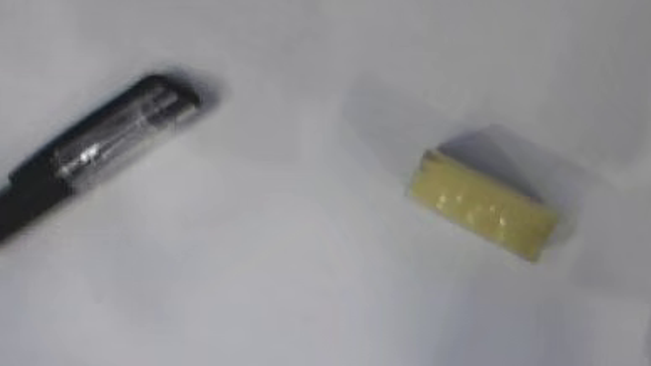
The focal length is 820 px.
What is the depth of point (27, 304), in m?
0.22
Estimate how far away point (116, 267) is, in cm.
21.2
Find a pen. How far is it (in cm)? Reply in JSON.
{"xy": [93, 150], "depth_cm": 19.8}
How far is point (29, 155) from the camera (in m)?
0.21
